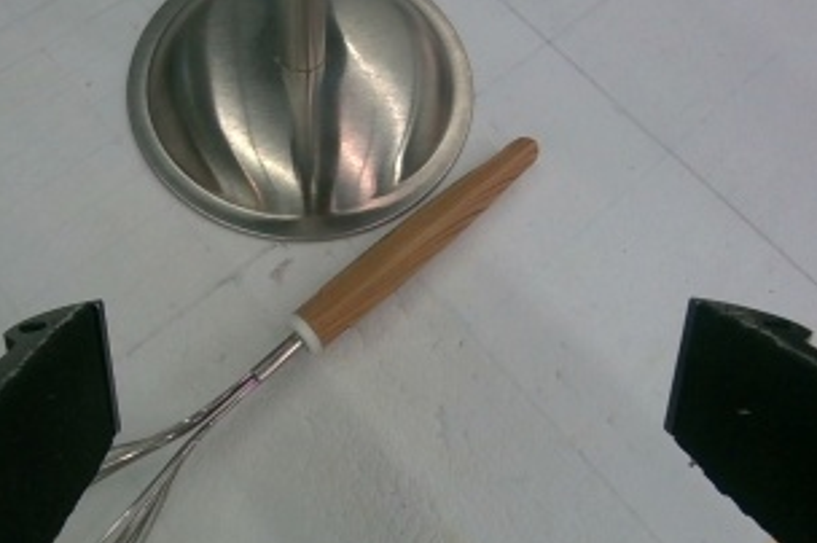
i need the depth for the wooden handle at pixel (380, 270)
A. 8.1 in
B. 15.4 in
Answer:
A. 8.1 in
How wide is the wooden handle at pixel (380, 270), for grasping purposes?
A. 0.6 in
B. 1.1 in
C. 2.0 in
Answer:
A. 0.6 in
